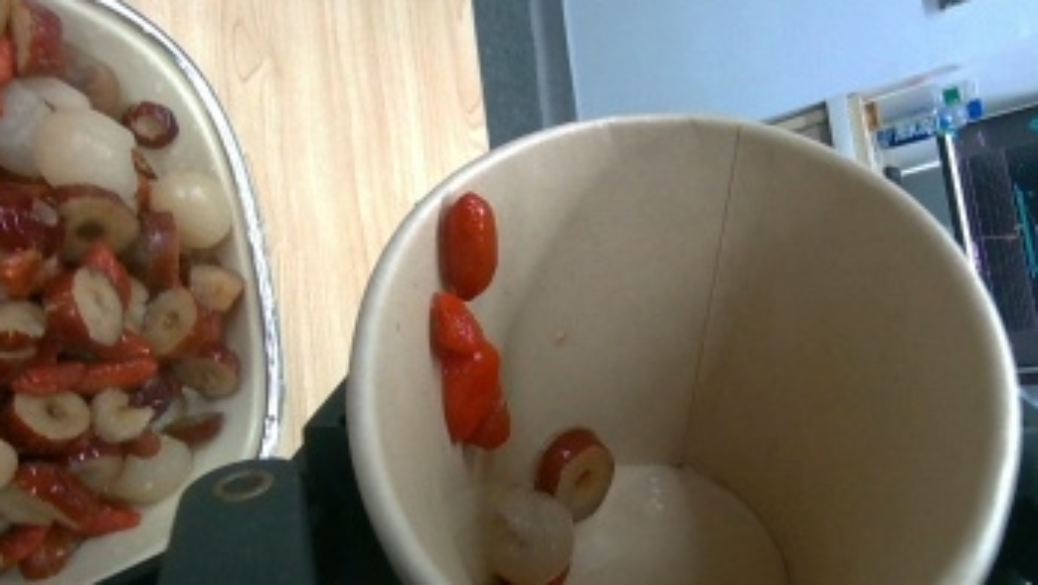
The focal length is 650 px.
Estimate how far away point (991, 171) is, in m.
1.538
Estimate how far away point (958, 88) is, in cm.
127.7
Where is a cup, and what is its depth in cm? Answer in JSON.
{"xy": [800, 326], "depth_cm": 11.0}
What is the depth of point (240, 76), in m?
0.319
